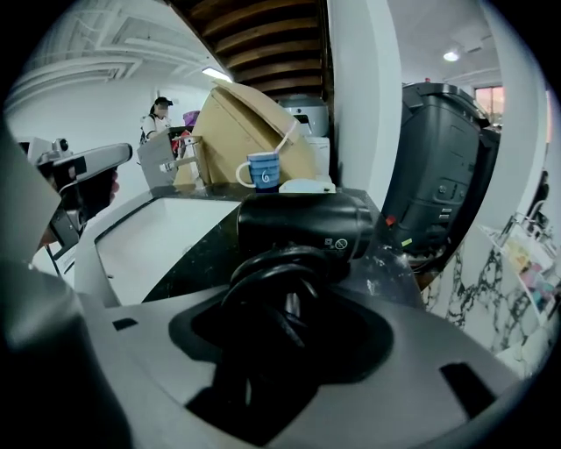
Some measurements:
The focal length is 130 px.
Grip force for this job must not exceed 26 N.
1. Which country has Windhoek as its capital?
Namibia
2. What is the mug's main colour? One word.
Blue
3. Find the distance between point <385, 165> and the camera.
44cm
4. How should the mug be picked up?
Grip it by its handle or around its body and keep it upright.
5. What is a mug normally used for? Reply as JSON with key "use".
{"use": "holding drinks"}
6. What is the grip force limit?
The grip force limit is 26 N.
